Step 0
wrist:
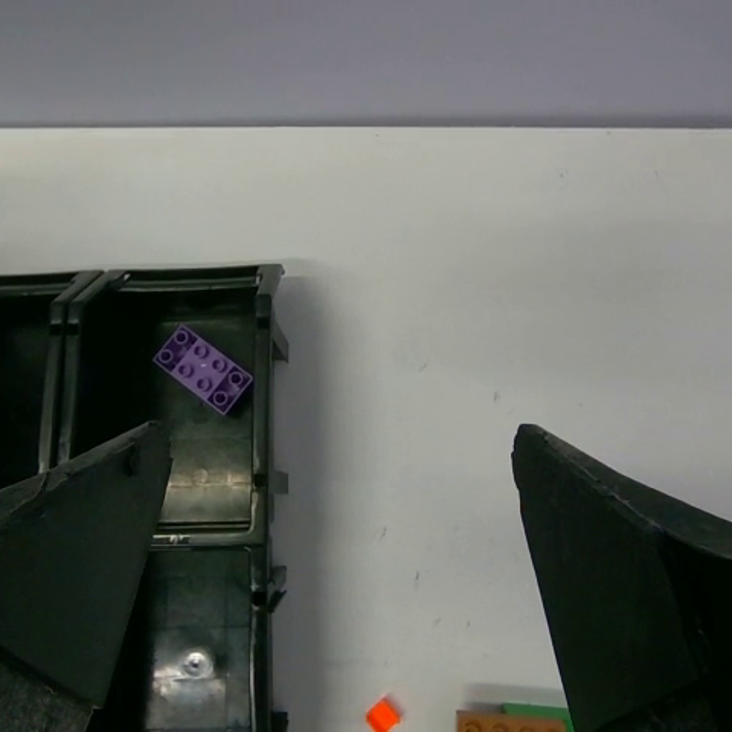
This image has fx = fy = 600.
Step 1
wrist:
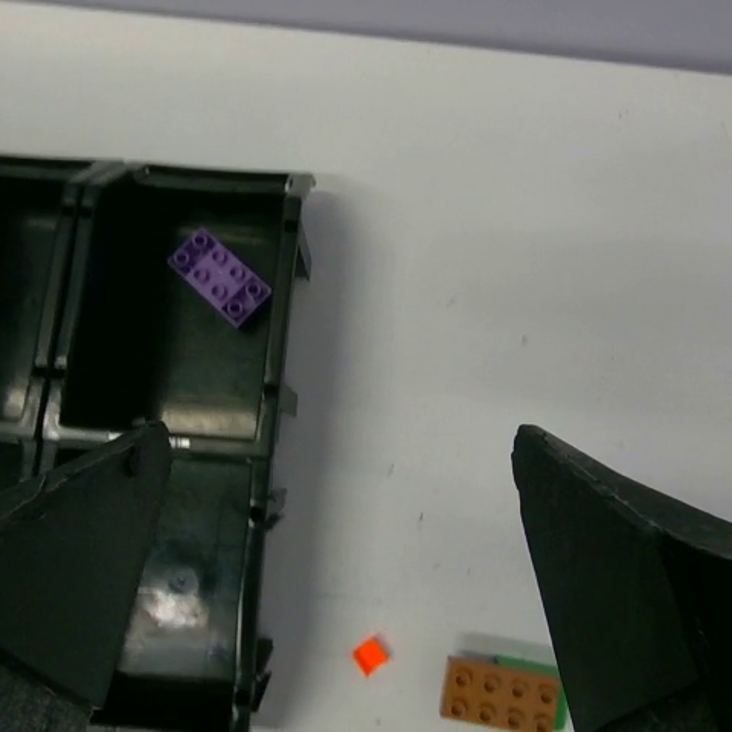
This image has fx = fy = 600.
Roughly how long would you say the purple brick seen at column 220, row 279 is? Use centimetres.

6.4 centimetres

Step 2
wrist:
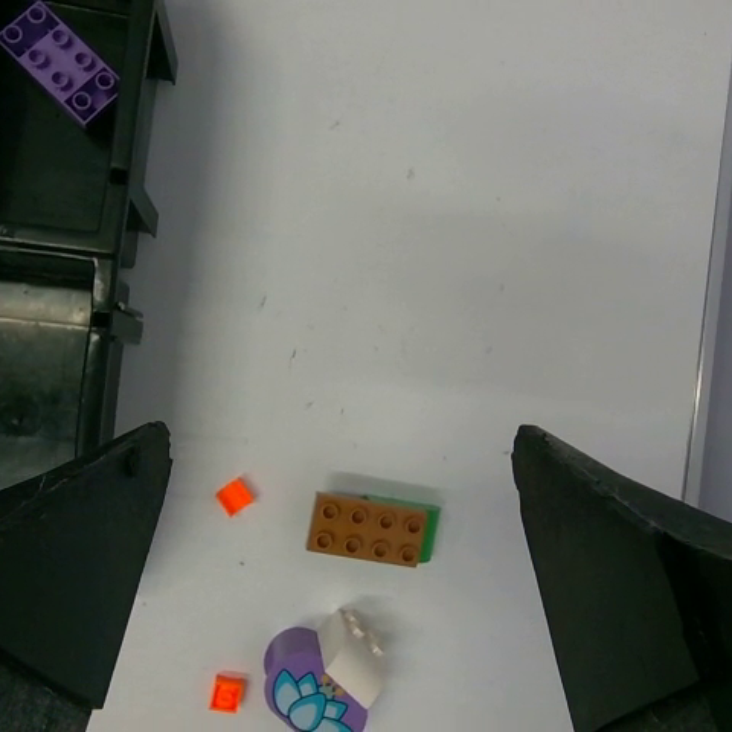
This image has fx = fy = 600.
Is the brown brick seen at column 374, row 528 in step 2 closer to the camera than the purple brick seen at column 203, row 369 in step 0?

yes

